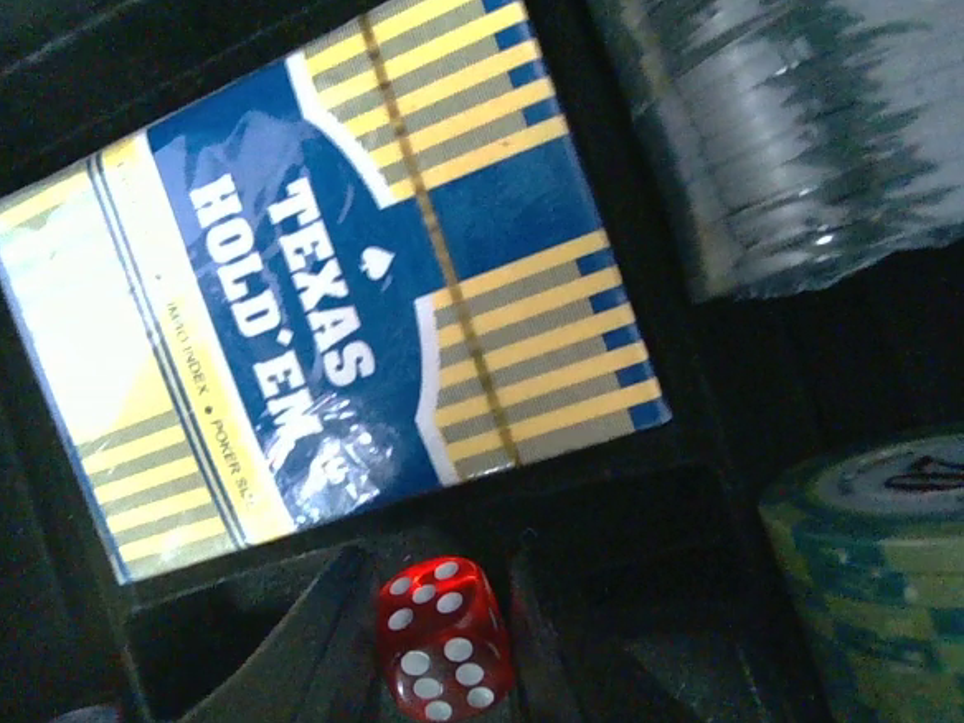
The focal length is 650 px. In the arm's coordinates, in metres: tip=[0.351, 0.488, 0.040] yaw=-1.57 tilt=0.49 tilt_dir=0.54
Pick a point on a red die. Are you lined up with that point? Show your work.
Red die: pixel (441, 629)
Going straight down, the gripper lands at: (443, 578)
Offset right in the image ≈ 0.003 m
Offset up in the image ≈ -0.002 m
Image right, in the arm's axes = (cos(yaw), sin(yaw)) = (cos(-1.57), sin(-1.57)) = (0.001, -1.000)
Image up, in the arm's axes = (-sin(yaw), cos(yaw)) = (1.000, 0.001)
Move = offset right × image right + offset up × image up = 0.003 × (0.001, -1.000) + (-0.002) × (1.000, 0.001) = (-0.002, -0.003) m
Target = tip + move = (0.351, 0.488) + (-0.002, -0.003) = (0.349, 0.485) m
Distance to move = √((-0.002)² + (-0.003)²) = 0.004 m
Lined up (within 0.02 m)? 0.004 < 0.02, so yes
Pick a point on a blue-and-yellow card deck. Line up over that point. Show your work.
Blue-and-yellow card deck: pixel (327, 296)
Going straight down, the gripper lands at: (443, 578)
Offset right in the image ≈ -0.015 m
Offset up in the image ≈ 0.041 m
Image right, in the arm's axes = (cos(yaw), sin(yaw)) = (cos(-1.57), sin(-1.57)) = (0.001, -1.000)
Image up, in the arm's axes = (-sin(yaw), cos(yaw)) = (1.000, 0.001)
Move = offset right × image right + offset up × image up = -0.015 × (0.001, -1.000) + 0.041 × (1.000, 0.001) = (0.041, 0.015) m
Target = tip + move = (0.351, 0.488) + (0.041, 0.015) = (0.392, 0.503) m
Distance to move = √(0.041² + 0.015²) = 0.044 m
Already lined up (within 0.02 m)? 0.044 ≥ 0.02, so no
